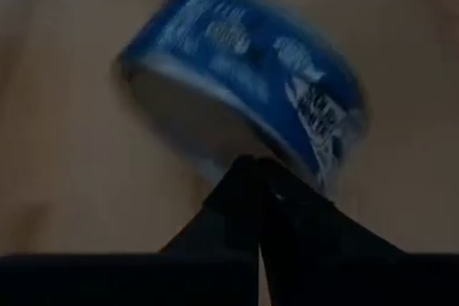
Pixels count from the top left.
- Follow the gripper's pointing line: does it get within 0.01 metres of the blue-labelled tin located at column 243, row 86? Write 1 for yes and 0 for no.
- 0
